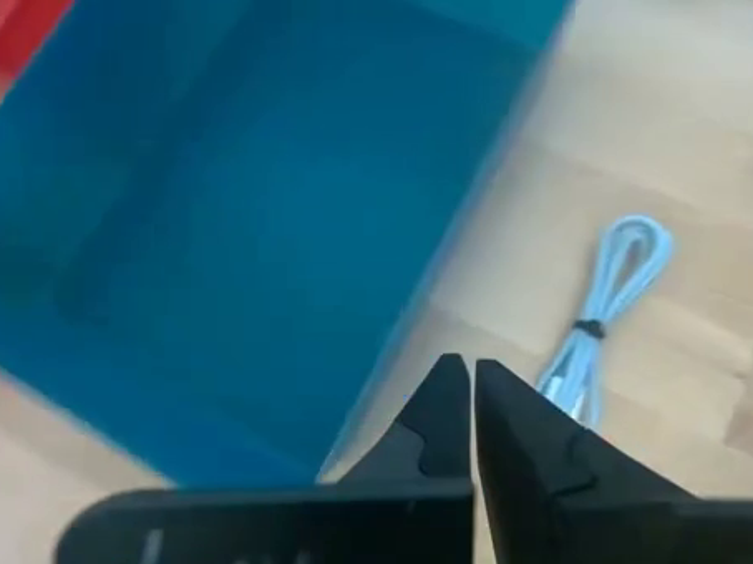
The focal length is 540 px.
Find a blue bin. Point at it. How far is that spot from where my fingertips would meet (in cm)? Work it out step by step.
Where the fingertips would meet: pixel (481, 385), depth ≈ 10.9 cm
Blue bin: pixel (173, 238), depth ≈ 26.0 cm
Forward = object depth - fingertip depth = 26.0 - 10.9 = 15.1 cm
Right of the fingertips ≈ -13.4 cm
Down from the fingertips ≈ -4.5 cm
Distance = √(forward² + right² + down²) = √(15.1² + (-13.4)² + (-4.5)²) = 20.7 cm
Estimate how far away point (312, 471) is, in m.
0.229
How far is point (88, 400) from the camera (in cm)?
19.5
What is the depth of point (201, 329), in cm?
24.9
